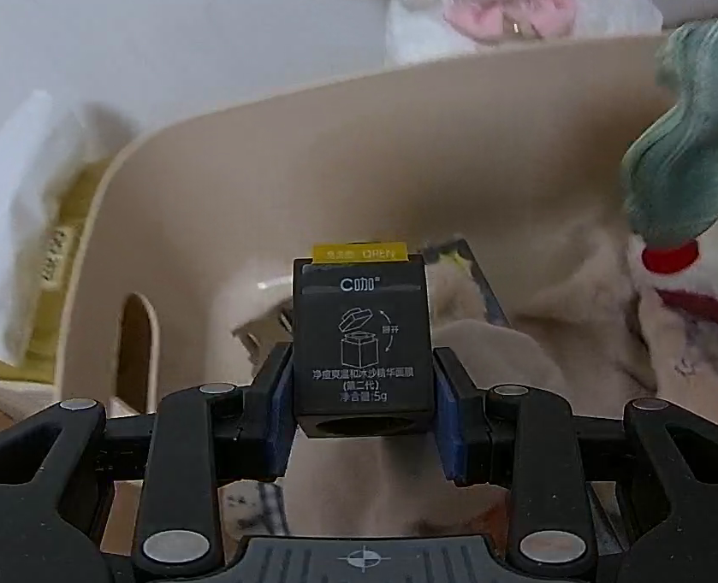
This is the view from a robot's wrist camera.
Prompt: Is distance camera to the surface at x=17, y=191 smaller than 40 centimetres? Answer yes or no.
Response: yes

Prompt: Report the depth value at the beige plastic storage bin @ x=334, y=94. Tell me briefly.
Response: Around 24.7 centimetres.

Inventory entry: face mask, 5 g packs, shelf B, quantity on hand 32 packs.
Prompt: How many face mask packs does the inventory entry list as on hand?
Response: The entry lists 32 packs on hand.

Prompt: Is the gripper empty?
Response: No, it isn't.

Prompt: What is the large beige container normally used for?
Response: It is normally used for storing and holding household items.

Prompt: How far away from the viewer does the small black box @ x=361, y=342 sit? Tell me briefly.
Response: The camera is 13.8 centimetres from the small black box @ x=361, y=342.

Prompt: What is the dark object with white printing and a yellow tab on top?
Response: It is a small black package of face mask.

